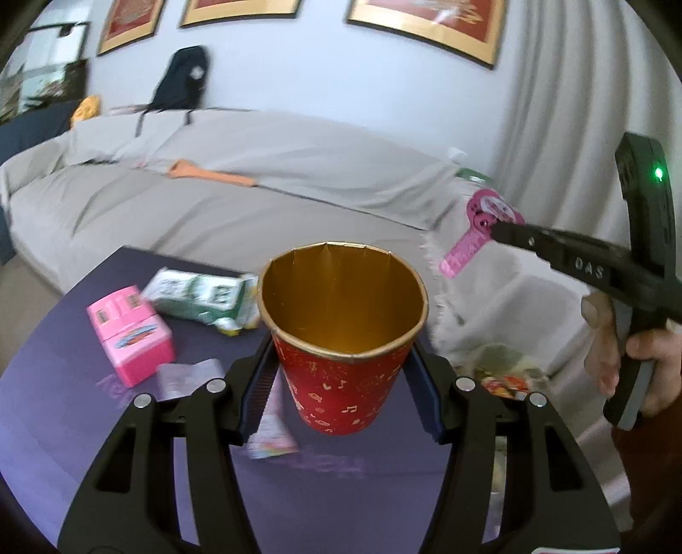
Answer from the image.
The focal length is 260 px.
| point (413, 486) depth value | 18 cm |
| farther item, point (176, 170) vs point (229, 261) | point (176, 170) |
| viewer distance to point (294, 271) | 12 cm |
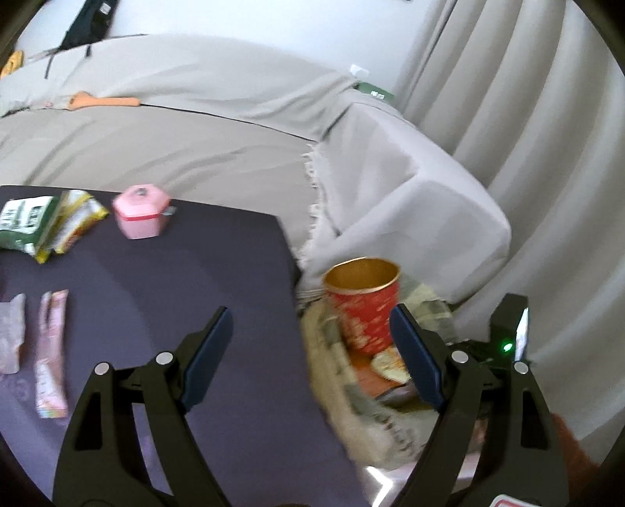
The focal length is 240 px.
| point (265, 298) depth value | 23 cm |
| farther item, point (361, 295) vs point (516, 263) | point (516, 263) |
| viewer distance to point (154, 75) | 53 cm |
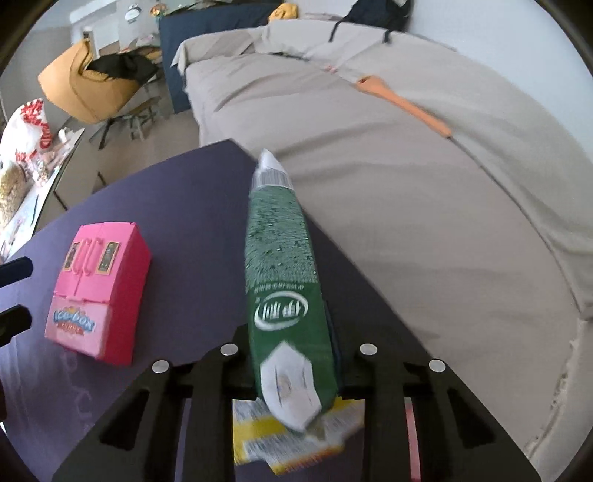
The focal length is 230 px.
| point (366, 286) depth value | 20 cm |
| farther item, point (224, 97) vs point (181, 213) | point (224, 97) |
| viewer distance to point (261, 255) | 10 cm |
